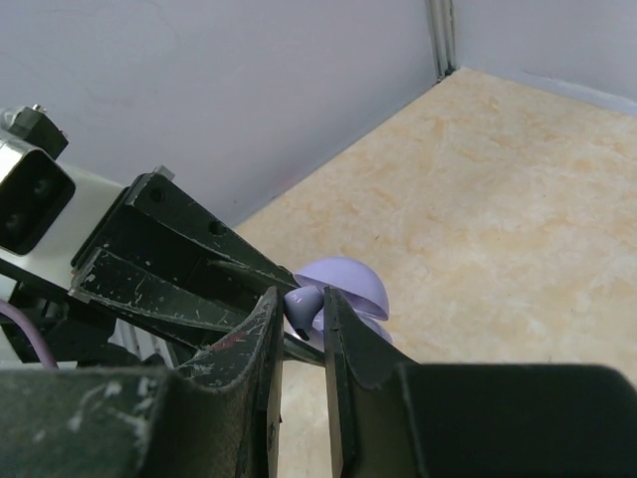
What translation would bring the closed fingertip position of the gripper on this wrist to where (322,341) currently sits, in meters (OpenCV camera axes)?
(0.006, 0.021, 0.013)

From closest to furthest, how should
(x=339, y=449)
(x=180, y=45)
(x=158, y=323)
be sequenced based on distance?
1. (x=339, y=449)
2. (x=158, y=323)
3. (x=180, y=45)

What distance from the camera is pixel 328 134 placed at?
2.555 ft

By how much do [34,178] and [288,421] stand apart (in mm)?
379

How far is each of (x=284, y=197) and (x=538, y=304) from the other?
0.435 m

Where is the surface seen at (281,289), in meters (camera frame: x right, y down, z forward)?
(-0.018, 0.023, 0.194)

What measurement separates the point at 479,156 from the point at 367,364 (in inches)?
23.52

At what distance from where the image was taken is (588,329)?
15.69 inches

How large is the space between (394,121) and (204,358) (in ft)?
2.343

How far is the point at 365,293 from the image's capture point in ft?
0.512

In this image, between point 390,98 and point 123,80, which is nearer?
point 123,80

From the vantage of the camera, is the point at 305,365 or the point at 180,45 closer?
the point at 305,365

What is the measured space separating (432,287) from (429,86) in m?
0.527

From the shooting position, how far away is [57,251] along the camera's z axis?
0.185 metres

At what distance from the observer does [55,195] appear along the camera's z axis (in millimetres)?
174

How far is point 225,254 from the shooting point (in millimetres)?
194

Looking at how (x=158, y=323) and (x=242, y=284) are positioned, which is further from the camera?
(x=242, y=284)

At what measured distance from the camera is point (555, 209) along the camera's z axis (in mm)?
498

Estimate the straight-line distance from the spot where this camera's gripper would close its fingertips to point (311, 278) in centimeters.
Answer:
1.9

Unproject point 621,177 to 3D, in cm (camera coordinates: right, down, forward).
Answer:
(38.9, -8.3, 49.4)

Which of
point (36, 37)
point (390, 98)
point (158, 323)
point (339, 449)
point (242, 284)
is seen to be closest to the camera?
point (339, 449)

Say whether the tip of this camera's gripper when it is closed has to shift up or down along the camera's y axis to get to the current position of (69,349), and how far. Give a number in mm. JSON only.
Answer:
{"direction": "down", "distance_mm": 61}

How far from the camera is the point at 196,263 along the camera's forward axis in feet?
0.703

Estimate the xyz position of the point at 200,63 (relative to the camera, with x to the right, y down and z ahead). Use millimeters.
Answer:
(-179, -271, 588)

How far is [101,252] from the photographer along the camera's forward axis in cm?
17.5

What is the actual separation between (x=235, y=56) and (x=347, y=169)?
25.8 centimetres

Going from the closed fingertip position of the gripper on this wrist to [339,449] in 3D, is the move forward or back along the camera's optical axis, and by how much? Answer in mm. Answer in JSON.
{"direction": "back", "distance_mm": 73}
